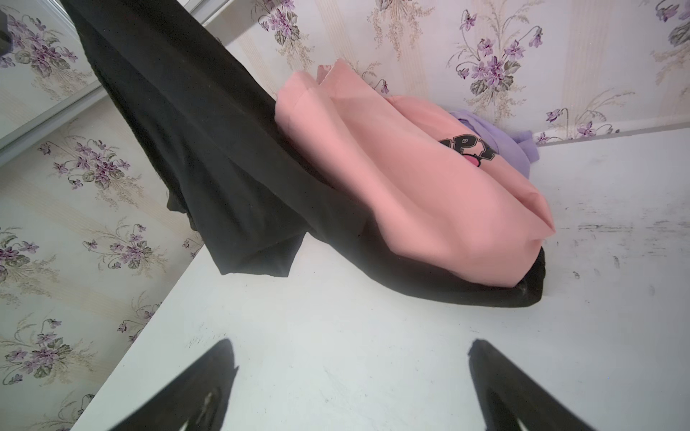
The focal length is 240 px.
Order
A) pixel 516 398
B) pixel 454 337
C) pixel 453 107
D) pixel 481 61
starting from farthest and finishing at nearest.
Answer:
pixel 453 107 → pixel 481 61 → pixel 454 337 → pixel 516 398

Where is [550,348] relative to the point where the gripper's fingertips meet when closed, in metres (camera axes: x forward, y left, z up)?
(0.148, -0.202, -0.077)

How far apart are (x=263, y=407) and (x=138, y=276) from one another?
532mm

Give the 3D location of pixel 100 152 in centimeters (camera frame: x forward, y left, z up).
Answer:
(57.8, 59.4, 13.7)

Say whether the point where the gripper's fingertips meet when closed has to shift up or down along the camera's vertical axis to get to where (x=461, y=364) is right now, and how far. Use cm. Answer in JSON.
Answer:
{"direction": "down", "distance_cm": 10.5}

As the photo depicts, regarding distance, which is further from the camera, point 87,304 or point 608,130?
point 87,304

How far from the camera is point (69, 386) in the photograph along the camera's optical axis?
52.8cm

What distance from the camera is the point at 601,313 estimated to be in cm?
24.2

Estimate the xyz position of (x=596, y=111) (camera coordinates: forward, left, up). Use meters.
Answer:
(0.369, -0.377, 0.147)

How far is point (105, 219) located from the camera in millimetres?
583

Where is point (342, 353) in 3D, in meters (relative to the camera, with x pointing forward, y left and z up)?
(0.333, 0.009, -0.180)

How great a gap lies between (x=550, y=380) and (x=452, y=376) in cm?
8.7

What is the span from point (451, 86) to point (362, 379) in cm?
45.2

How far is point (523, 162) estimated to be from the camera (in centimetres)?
34.8

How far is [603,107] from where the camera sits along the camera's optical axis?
36.3 cm

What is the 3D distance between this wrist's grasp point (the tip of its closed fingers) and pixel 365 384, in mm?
252

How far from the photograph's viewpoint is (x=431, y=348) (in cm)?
28.9

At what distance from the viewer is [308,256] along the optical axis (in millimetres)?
476

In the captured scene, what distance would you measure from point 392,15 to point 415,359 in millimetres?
470

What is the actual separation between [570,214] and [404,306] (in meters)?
0.242

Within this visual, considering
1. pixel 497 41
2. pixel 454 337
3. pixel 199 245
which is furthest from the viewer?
pixel 199 245

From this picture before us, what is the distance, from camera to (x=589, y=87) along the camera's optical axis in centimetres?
35.4

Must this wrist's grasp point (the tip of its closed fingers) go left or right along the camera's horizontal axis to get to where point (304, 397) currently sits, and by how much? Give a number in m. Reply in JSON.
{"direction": "left", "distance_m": 0.058}

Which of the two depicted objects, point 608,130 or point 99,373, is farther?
point 99,373

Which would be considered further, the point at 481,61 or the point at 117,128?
the point at 117,128

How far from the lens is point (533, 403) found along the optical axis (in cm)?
6.2

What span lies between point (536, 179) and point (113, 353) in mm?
956
